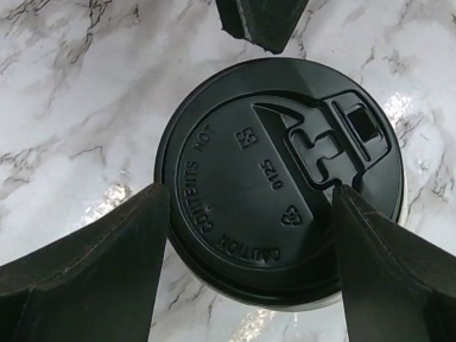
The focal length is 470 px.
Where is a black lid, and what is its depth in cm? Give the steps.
Position in the image: (259, 145)
Edges: (198, 275), (351, 81)
Size in the image = √((351 - 198)² + (275 - 81)²) = 247 px
Physical size ≈ 8.3 cm
Distance = focal length × physical size / size in the image = 470 × 8.3 / 247 = 15.8 cm
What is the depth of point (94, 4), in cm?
27.3
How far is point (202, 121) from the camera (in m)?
0.160
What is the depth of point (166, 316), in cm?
25.7
